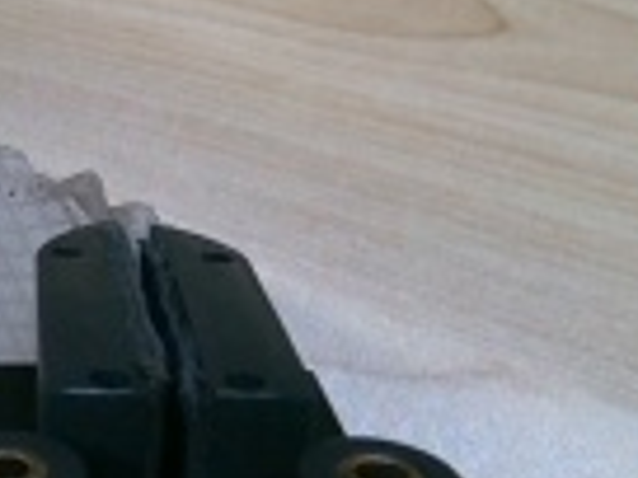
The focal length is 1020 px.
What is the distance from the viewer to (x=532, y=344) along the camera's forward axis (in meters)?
0.160

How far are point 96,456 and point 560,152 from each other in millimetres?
120

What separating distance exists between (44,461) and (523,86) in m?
0.133

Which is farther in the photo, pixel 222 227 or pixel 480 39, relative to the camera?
pixel 480 39

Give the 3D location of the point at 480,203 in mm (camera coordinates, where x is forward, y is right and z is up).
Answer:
(171, 24, 5)

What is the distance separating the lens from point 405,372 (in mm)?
156

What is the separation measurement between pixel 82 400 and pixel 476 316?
0.320ft

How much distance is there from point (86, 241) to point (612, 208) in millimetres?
101

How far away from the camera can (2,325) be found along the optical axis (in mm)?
103

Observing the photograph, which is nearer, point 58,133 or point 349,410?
point 349,410

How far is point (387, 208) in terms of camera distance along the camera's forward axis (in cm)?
17.0

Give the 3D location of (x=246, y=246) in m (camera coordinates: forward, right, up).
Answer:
(0.164, -0.012, -0.001)

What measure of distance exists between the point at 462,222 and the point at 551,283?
0.052 feet

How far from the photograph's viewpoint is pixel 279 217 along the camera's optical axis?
0.167m

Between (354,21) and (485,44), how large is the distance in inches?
0.87

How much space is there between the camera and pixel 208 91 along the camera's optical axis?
0.179 m

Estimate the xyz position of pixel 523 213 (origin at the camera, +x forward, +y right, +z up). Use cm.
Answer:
(17.1, 3.0, 0.4)

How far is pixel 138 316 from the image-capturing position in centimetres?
8.7

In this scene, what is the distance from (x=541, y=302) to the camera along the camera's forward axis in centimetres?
16.4

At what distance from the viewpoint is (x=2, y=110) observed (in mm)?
174
